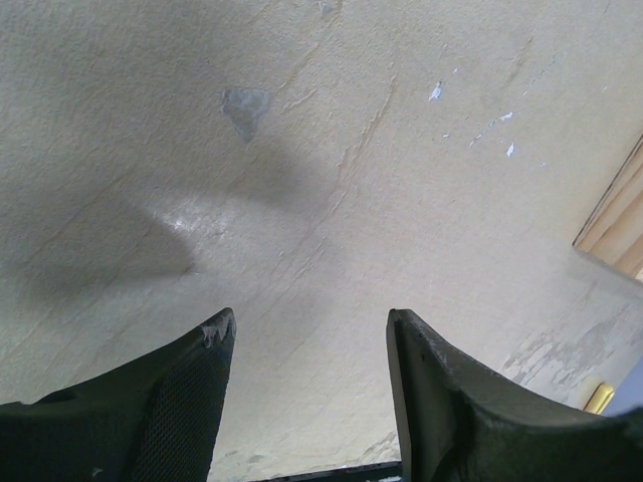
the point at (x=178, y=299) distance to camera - 16 cm
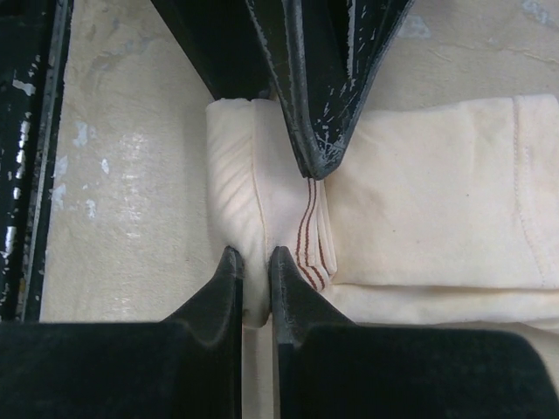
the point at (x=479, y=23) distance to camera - 21 cm
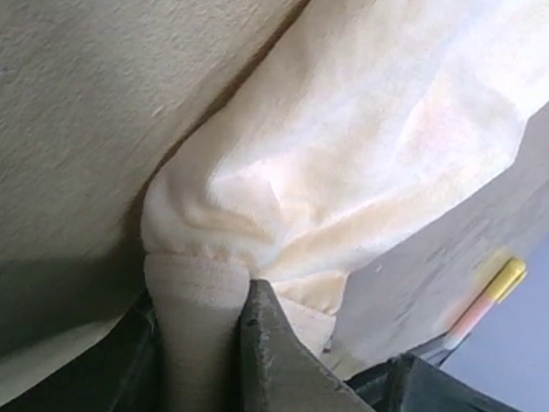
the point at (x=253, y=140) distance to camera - 12 cm
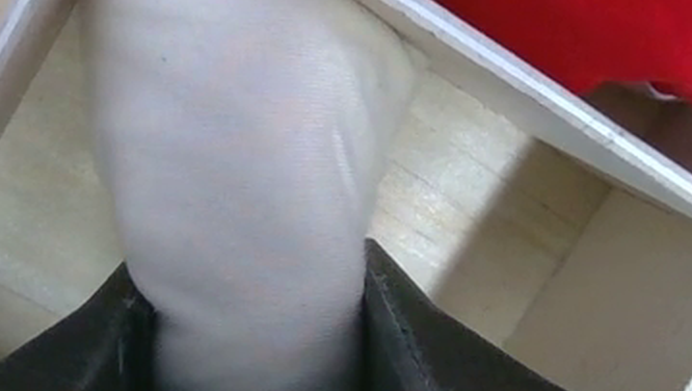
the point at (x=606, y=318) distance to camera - 15 cm
